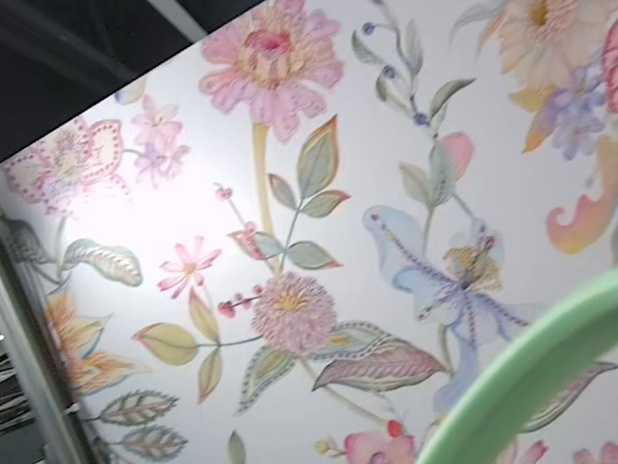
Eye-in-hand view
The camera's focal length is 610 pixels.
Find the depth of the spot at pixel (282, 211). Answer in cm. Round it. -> about 73 cm
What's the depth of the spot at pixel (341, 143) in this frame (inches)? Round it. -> about 28 in
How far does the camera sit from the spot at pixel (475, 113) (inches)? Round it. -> about 27 in
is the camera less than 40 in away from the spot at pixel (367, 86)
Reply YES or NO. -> YES
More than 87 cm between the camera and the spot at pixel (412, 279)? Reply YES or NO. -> NO
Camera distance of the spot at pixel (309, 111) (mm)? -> about 726 mm
